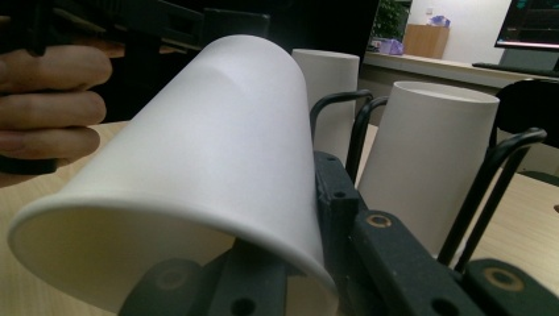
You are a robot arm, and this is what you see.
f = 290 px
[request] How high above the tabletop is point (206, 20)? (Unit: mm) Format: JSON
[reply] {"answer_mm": 170}
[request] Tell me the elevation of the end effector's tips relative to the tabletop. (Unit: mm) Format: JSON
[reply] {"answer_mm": 120}
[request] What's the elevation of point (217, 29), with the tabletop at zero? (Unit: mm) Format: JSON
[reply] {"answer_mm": 166}
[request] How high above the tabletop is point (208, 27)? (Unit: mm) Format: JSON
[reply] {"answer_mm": 167}
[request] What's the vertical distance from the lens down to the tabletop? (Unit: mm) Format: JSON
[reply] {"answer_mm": 174}
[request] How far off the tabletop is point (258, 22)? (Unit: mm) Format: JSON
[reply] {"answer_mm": 172}
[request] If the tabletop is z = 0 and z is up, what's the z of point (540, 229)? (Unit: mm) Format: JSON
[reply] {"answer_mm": 0}
